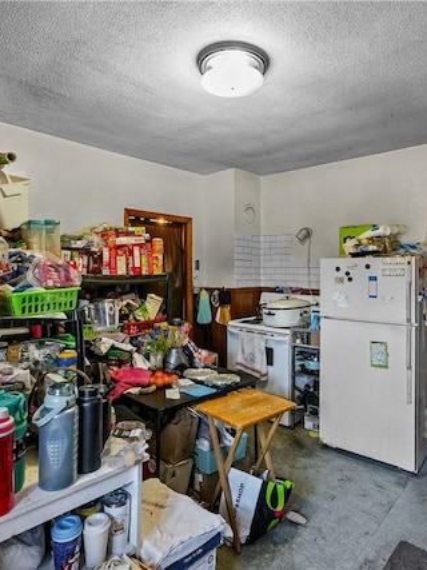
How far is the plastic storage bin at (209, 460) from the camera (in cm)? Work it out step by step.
Edge pixels: (193, 458), (246, 450)
Physical span ≈ 30.7 cm
Span in the image = sqrt((246 - 193)^2 + (458 - 450)^2) = 54 px
Focal length ≈ 380 px
Depth = focal length * physical span / span in the image = 380 * 30.7 / 54 = 216.0 cm
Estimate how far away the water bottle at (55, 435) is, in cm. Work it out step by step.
Edge pixels: (55, 381), (55, 491)
Physical span ≈ 31.4 cm
Span in the image = 491 - 381 = 110 px
Depth = focal length * physical span / span in the image = 380 * 31.4 / 110 = 108.5 cm
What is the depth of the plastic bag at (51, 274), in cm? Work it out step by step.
Edge pixels: (28, 272), (81, 278)
Physical span ≈ 20.6 cm
Span in the image = sqrt((81 - 28)^2 + (278 - 272)^2) = 53 px
Depth = focal length * physical span / span in the image = 380 * 20.6 / 53 = 147.7 cm
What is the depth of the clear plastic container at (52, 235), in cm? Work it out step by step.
Edge pixels: (52, 218), (53, 256)
Physical span ≈ 23.4 cm
Span in the image = sqrt((53 - 52)^2 + (256 - 218)^2) = 38 px
Depth = focal length * physical span / span in the image = 380 * 23.4 / 38 = 234.0 cm
